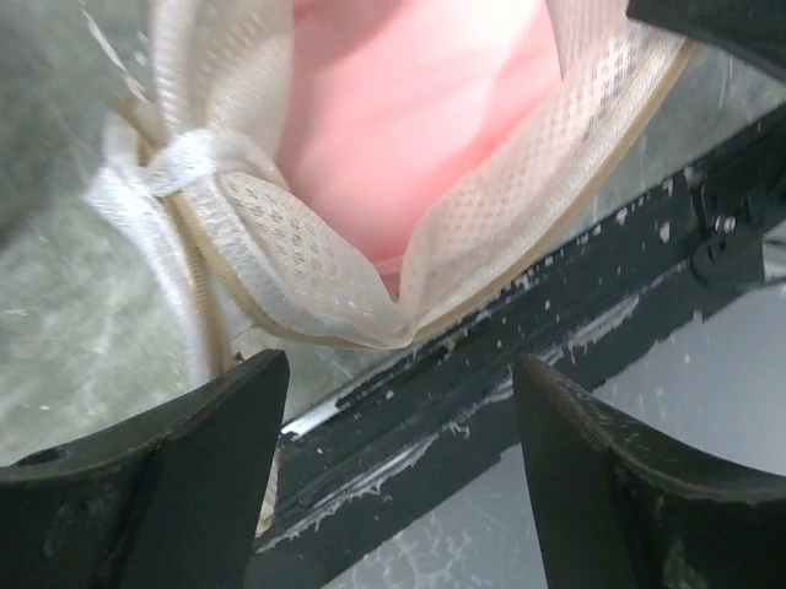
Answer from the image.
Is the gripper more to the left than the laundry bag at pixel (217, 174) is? no
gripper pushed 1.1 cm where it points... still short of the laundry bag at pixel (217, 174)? yes
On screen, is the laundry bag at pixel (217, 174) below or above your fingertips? above
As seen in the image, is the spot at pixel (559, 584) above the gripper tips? no
